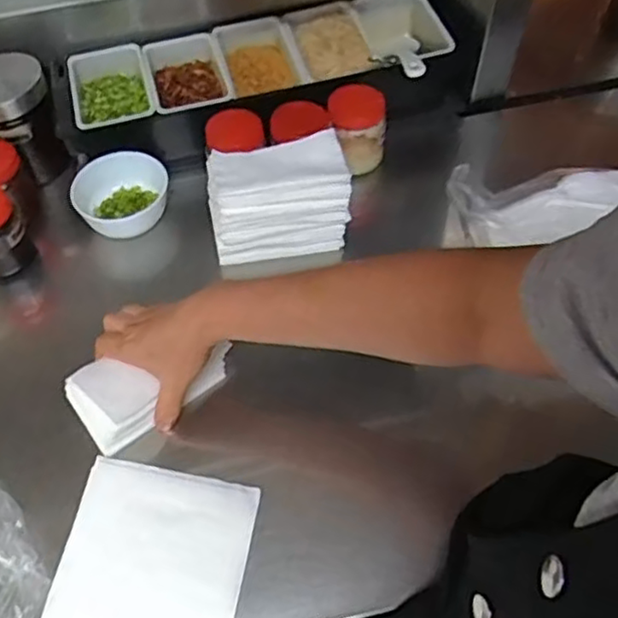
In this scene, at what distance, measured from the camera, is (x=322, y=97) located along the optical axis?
75.0 cm

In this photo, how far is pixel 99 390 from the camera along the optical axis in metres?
0.575

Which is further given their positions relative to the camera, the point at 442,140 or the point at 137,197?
the point at 442,140

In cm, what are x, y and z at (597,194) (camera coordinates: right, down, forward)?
(26.7, -10.8, 64.3)

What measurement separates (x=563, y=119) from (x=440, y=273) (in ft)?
1.861

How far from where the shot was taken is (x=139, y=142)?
799 millimetres

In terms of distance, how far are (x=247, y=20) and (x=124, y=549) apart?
2.085 ft

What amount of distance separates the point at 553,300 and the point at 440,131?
0.587m

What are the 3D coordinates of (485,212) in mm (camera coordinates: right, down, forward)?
(166, -93, 648)

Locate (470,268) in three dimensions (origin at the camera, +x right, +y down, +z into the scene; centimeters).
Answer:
(10.5, -2.7, 44.8)

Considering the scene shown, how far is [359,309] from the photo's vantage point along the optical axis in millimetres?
481

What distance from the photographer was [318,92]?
29.58 inches

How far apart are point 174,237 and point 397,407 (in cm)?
31.1

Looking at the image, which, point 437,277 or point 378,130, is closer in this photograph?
point 437,277

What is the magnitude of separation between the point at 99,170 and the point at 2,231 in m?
0.134

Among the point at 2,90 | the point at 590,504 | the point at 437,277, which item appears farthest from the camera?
the point at 2,90

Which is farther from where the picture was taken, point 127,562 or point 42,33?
point 42,33

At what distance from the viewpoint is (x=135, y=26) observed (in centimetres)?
81.6

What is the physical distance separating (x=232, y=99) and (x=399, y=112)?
228 millimetres

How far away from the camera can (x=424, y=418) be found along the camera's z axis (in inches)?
27.08

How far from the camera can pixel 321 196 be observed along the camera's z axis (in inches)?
25.83

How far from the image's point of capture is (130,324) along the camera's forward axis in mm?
597

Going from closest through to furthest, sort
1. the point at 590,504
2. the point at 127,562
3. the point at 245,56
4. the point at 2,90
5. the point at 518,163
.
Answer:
the point at 590,504 < the point at 127,562 < the point at 2,90 < the point at 245,56 < the point at 518,163
